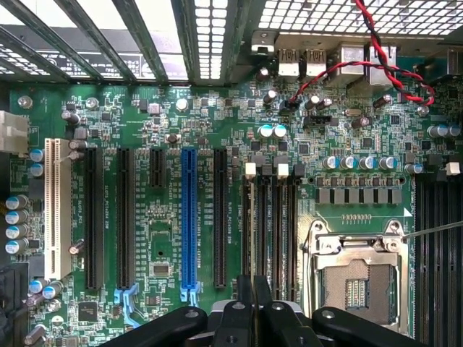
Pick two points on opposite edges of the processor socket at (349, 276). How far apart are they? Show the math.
Actual size ≈ 7.6 cm
Edge pixels: (304, 276), (408, 276)
Apparent size = 408 - 304 = 104 px
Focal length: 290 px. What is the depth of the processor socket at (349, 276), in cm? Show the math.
Distance = focal length · actual size / apparent size = 290 · 7.6 / 104 = 21.2 cm
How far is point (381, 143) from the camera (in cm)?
20.2
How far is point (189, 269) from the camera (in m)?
0.19
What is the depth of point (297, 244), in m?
0.20
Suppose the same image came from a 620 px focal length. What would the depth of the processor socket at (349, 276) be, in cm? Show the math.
Distance = focal length · actual size / apparent size = 620 · 7.6 / 104 = 45.3 cm
